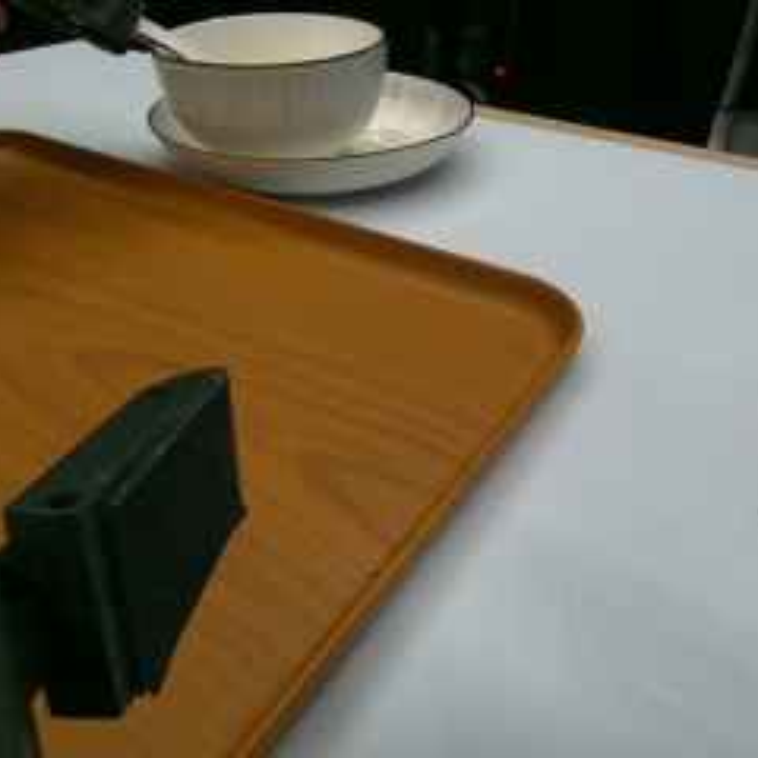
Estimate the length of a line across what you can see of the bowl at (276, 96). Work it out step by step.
Physical span ≈ 10.3 cm
Opposite edges: (162, 85), (380, 85)
Apparent span = 380 - 162 = 218 px
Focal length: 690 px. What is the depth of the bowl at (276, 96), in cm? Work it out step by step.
Distance from the camera = focal length · physical span / apparent span = 690 · 10.3 / 218 = 32.6 cm
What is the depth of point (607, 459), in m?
0.209
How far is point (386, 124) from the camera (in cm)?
42.1
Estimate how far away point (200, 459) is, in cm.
8.4
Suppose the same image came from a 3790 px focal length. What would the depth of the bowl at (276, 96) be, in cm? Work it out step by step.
Distance from the camera = focal length · physical span / apparent span = 3790 · 10.3 / 218 = 179.1 cm
